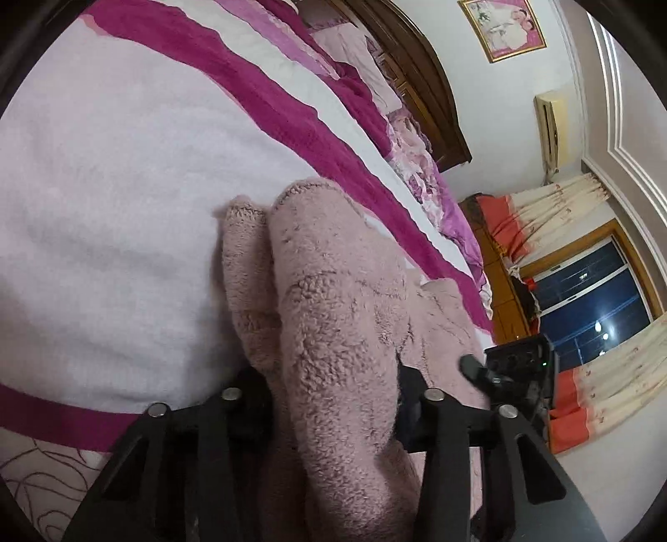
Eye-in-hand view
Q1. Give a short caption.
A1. A gripper holds a fluffy pink cloth over a bed in a bedroom.

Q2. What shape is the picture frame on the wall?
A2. Rectangular

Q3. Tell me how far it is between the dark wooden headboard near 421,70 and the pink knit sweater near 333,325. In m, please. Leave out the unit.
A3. 1.94

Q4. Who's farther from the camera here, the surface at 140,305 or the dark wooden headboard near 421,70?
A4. dark wooden headboard near 421,70

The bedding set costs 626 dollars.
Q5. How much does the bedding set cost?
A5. 626 dollars

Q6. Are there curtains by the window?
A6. Yes, there are.

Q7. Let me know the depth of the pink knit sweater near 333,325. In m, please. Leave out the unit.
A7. 0.07

